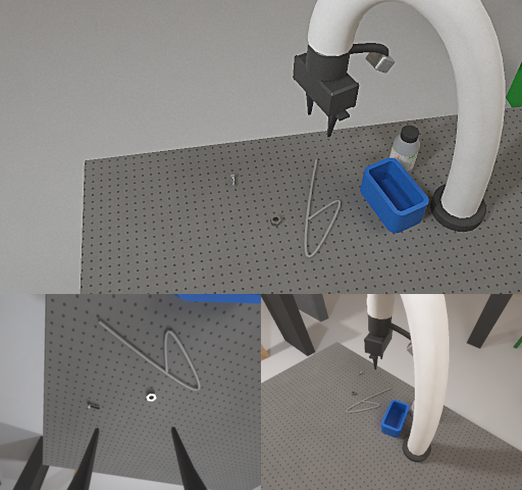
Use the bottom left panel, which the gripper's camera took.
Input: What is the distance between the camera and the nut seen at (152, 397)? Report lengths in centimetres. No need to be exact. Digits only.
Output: 30
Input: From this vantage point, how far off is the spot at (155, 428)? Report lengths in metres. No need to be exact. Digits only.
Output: 0.36
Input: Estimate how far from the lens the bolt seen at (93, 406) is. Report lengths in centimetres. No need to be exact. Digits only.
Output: 31
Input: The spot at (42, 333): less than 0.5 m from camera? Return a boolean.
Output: false
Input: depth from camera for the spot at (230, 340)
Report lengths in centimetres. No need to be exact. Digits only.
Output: 24
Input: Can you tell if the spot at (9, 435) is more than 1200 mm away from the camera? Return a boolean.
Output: true
